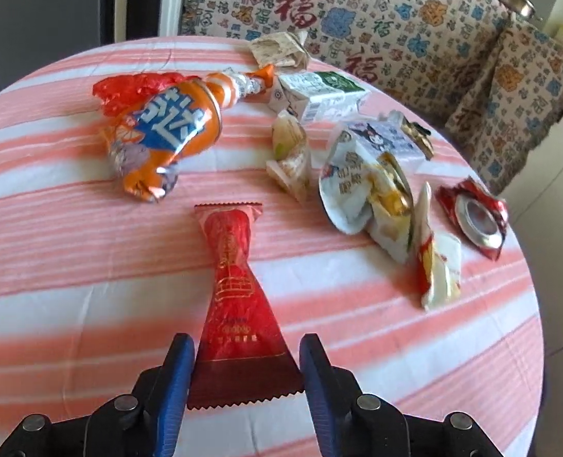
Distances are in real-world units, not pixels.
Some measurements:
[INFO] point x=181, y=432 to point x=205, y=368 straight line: 0.049 m
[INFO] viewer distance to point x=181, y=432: 0.121 m
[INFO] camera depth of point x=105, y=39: 0.646 m
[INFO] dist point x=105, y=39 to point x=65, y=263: 0.792 m
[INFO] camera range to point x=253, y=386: 0.104 m
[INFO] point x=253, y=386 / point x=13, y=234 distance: 0.178 m
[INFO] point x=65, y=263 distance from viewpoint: 0.154 m
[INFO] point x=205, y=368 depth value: 0.106 m
